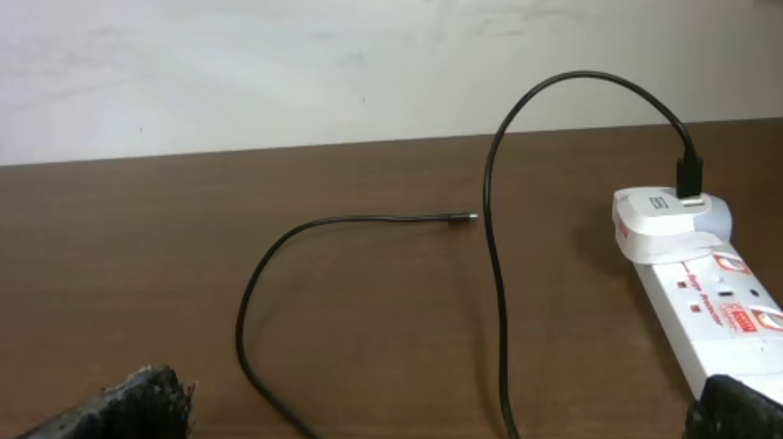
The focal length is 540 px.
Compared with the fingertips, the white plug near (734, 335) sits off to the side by 158 millimetres right.
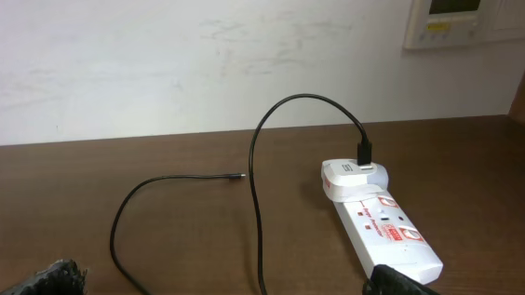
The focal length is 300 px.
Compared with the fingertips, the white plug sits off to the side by 158 millimetres right.
